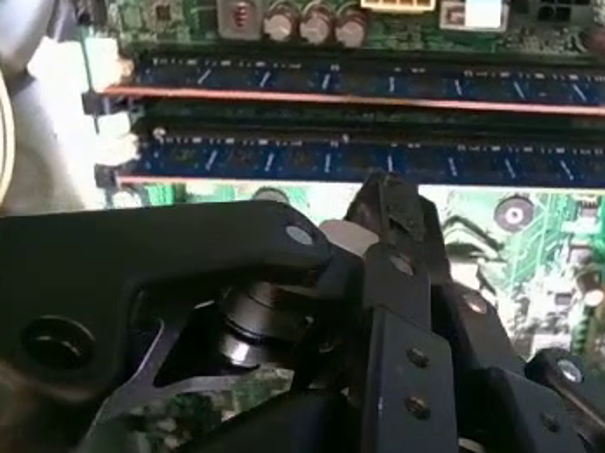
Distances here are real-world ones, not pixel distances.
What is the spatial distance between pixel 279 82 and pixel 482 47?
2.27 inches

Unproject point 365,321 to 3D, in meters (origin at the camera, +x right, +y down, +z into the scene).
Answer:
(0.009, 0.013, 0.095)

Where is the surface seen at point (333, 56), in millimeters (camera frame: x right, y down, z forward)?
(9, -45, 182)

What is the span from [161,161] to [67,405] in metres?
0.12

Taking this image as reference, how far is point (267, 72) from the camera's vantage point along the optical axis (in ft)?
0.57

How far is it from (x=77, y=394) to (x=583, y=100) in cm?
13.7

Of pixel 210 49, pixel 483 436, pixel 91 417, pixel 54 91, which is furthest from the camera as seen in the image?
pixel 54 91

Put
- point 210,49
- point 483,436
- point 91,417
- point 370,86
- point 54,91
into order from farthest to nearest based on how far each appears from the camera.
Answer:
point 54,91, point 210,49, point 370,86, point 483,436, point 91,417

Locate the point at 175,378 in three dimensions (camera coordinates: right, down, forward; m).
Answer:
(-0.018, 0.022, 0.101)

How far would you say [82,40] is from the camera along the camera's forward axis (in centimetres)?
19.5

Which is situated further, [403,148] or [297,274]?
[403,148]

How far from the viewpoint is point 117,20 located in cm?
19.1

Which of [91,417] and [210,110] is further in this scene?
[210,110]

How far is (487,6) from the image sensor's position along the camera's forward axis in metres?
0.16

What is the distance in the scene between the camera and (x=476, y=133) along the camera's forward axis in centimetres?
19.1

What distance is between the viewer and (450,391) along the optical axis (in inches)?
3.37

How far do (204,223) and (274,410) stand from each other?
32 millimetres

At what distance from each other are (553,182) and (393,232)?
61 mm

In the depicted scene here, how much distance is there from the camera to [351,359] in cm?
9.2

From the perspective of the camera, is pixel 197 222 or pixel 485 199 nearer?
pixel 197 222

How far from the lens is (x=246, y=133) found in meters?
0.19

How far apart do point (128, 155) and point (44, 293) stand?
0.12 metres

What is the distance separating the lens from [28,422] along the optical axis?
67mm
